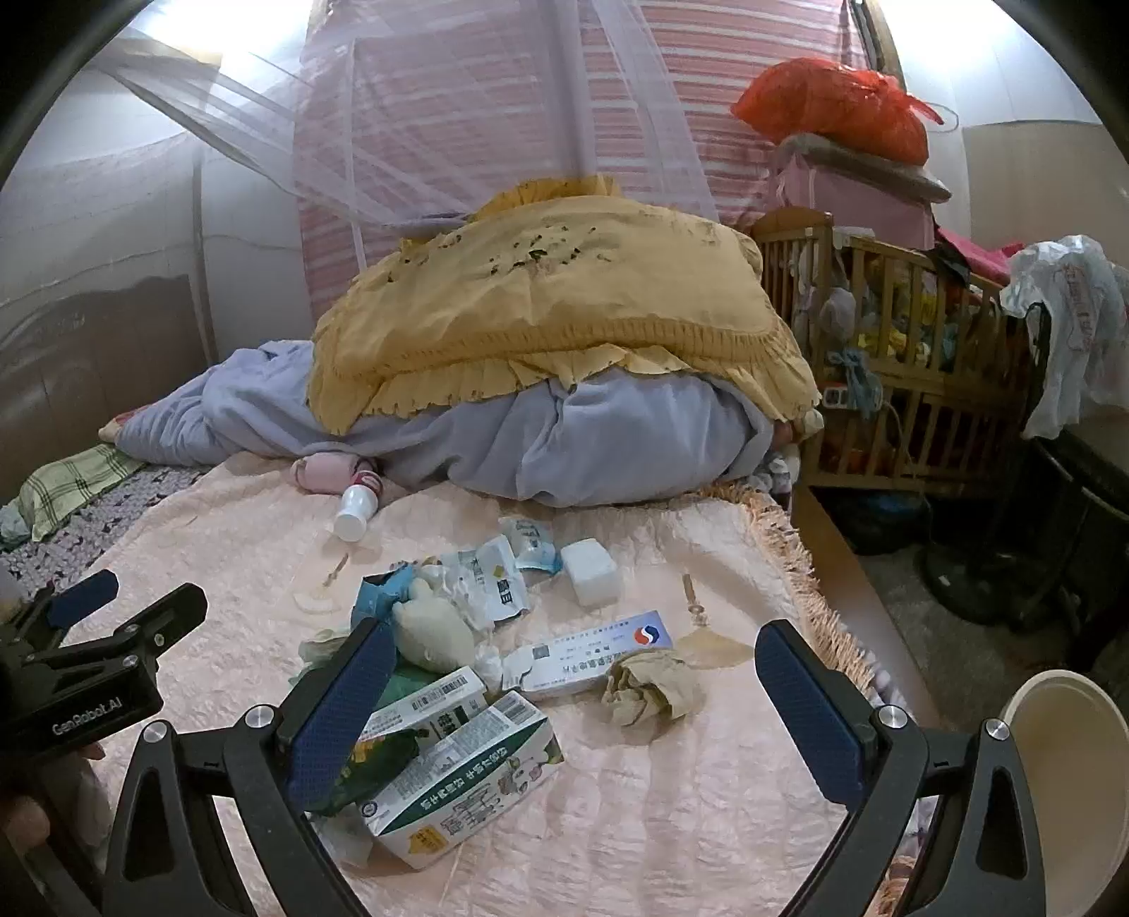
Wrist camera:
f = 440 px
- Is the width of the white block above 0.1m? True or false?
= False.
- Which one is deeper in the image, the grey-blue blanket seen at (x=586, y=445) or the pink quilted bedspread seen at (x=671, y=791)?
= grey-blue blanket
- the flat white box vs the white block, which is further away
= white block
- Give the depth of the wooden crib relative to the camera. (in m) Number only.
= 0.793
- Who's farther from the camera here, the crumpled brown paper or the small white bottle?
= small white bottle
